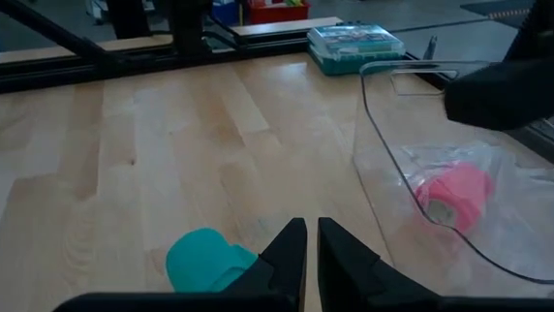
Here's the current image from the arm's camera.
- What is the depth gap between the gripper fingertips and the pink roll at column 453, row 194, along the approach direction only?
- 203 mm
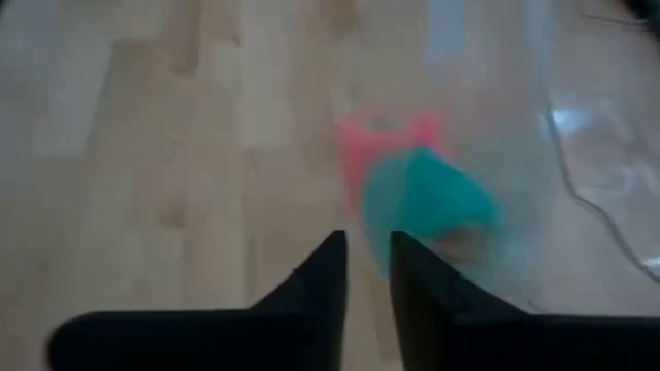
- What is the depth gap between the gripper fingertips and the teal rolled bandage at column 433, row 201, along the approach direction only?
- 149 mm
